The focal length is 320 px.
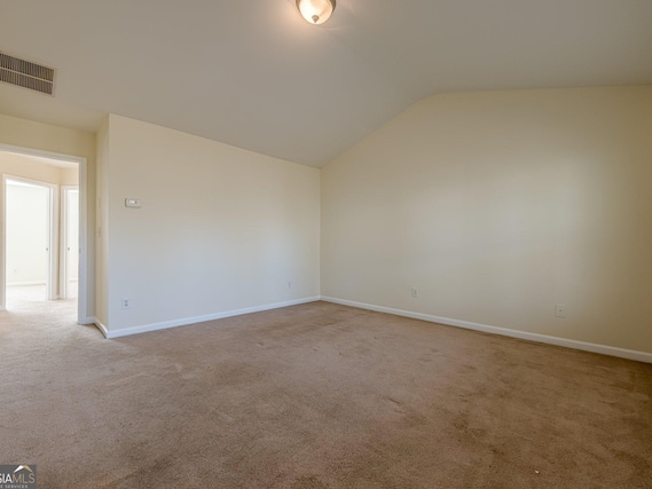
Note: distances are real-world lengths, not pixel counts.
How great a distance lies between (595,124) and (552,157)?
45 centimetres

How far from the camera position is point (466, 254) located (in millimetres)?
4071

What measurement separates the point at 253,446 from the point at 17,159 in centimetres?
657

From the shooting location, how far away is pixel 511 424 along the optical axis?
193cm

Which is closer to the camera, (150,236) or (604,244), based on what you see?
(604,244)

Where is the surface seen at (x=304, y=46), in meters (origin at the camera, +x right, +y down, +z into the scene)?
(-0.21, -1.90, 3.08)

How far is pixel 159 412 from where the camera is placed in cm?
205

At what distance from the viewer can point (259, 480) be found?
4.81ft

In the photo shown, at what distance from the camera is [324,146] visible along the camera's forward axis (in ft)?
16.9

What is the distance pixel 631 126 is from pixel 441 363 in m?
2.90

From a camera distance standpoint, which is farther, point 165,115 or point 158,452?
point 165,115

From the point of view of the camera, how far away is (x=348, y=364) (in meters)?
2.86

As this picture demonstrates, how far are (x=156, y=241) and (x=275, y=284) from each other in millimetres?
1959

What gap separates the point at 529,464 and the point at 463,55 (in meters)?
3.26

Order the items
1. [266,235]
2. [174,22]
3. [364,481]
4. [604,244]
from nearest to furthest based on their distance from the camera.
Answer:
[364,481]
[174,22]
[604,244]
[266,235]

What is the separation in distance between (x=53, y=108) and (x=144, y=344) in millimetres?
2693

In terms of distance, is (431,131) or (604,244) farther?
(431,131)

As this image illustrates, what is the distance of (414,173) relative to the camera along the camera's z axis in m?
4.57

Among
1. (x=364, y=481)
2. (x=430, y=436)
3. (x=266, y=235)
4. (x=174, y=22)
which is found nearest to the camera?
(x=364, y=481)

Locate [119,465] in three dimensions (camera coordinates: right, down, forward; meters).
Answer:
(-1.00, 1.08, 1.57)

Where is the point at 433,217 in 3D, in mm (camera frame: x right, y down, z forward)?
(1479, -377, 4372)

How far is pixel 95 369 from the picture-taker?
274 centimetres

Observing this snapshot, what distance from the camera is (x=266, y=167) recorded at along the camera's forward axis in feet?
16.8
